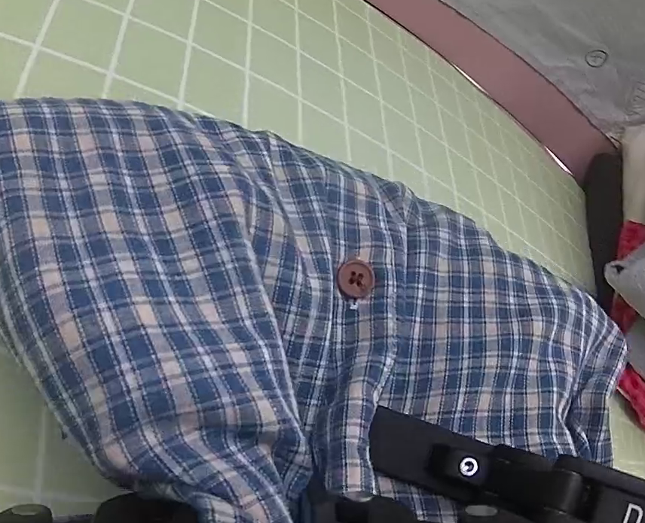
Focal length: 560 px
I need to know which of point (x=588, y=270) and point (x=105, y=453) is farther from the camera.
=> point (x=588, y=270)
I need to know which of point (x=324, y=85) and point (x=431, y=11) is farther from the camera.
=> point (x=431, y=11)
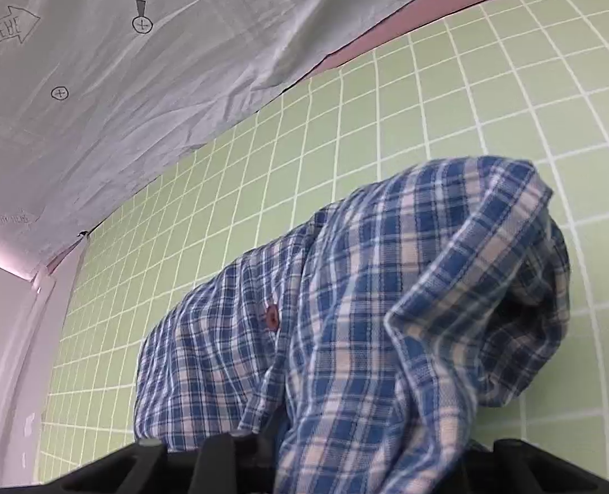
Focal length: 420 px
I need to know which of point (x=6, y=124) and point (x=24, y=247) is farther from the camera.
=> point (x=24, y=247)
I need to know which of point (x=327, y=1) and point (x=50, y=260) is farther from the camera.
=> point (x=50, y=260)
